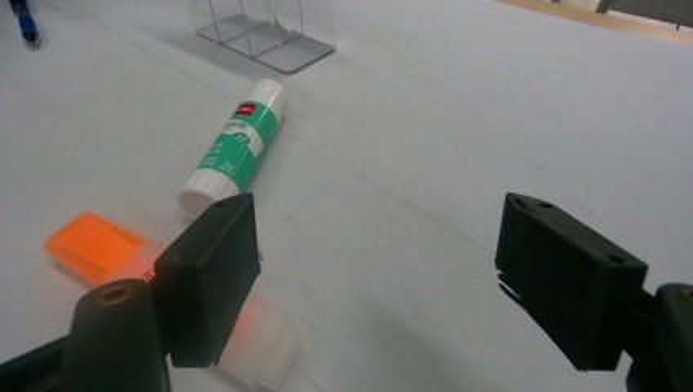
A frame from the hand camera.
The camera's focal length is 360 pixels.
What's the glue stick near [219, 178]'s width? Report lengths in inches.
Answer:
0.9
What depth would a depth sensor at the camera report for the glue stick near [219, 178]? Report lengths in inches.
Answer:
6.4
